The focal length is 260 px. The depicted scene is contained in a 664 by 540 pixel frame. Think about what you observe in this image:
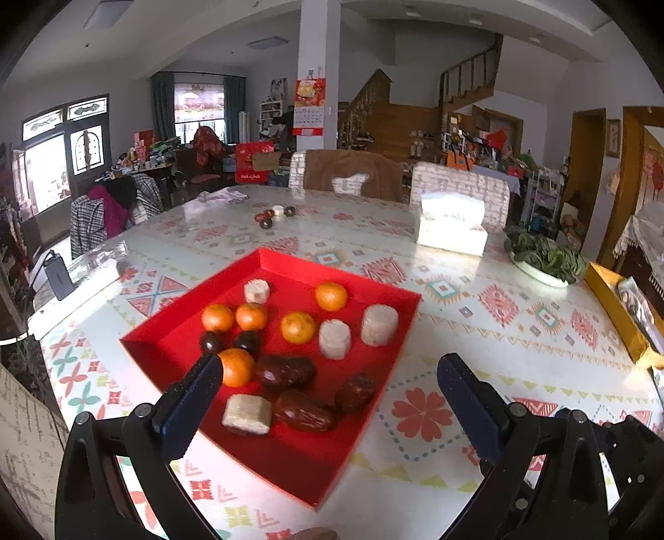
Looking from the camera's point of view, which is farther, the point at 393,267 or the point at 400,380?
the point at 393,267

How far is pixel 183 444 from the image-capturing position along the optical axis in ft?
0.198

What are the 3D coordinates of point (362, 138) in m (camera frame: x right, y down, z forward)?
(0.496, -2.180, 3.508)

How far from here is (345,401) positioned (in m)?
0.171

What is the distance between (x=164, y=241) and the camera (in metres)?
0.474

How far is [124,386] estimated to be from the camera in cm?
18.0

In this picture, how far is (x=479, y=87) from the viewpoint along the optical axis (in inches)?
119.47

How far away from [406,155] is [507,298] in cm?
365.8

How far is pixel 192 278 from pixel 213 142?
3582 millimetres

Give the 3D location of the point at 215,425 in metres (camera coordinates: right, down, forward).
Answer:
(-0.093, 0.117, 0.167)

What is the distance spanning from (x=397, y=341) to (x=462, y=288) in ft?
0.552

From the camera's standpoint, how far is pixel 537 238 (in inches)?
16.46

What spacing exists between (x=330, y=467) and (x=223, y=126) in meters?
7.001

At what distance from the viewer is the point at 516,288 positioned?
354 mm

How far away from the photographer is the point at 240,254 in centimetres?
42.4

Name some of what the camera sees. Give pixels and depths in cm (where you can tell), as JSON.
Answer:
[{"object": "yellow box", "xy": [618, 307]}, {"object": "tissue box", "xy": [452, 226], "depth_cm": 43.4}, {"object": "red tray", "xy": [174, 344], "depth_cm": 23.5}]

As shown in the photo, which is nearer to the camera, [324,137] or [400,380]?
[400,380]

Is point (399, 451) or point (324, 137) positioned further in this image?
point (324, 137)
